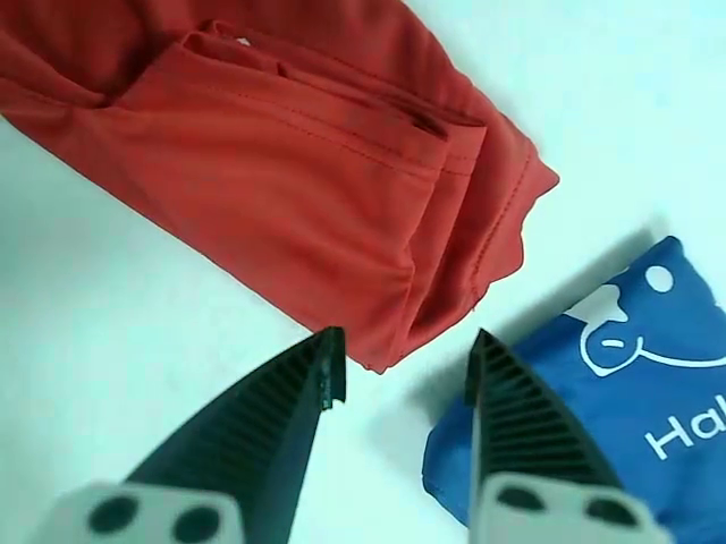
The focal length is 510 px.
the point at (78,462)/the point at (441,34) closer to camera: point at (441,34)
the point at (517,65) distance to camera (cm): 19.8
true distance the point at (304,19) to the point at (75,27) (cm): 7.9
